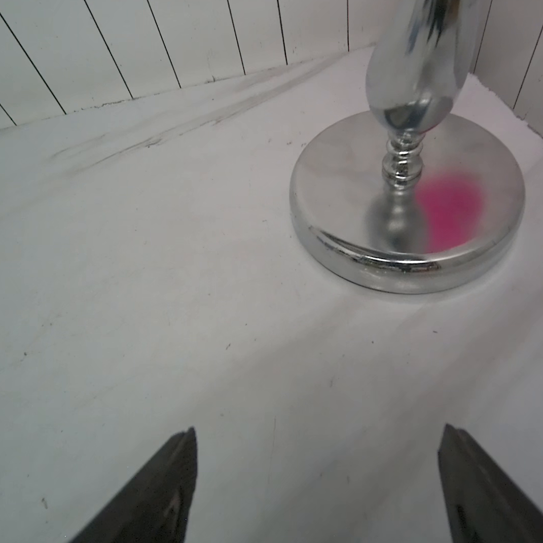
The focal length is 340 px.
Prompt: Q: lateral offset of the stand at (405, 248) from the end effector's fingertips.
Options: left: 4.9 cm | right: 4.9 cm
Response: right: 4.9 cm

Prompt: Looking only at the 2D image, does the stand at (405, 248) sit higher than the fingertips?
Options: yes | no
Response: yes

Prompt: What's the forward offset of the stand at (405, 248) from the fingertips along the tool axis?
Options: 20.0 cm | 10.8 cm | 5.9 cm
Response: 10.8 cm

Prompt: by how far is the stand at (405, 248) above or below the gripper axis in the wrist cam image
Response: up: 0.8 cm

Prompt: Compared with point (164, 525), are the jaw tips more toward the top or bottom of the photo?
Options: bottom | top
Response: top

